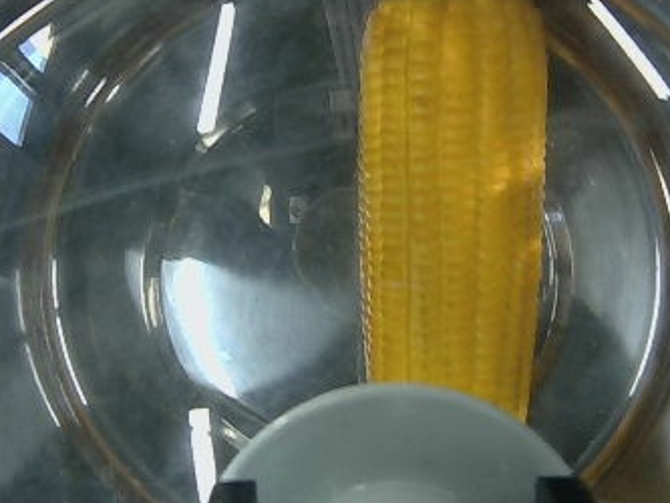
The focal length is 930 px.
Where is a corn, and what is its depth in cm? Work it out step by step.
Pixel: (455, 53)
Edges: (361, 194), (542, 200)
Apparent size = √((542 − 361)² + (200 − 194)²) = 181 px
Physical size ≈ 4.8 cm
Distance from the camera = focal length × physical size ÷ apparent size = 930 × 4.8 ÷ 181 = 24.7 cm
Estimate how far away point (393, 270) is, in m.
0.246
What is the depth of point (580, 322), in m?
0.267
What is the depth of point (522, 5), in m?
0.232
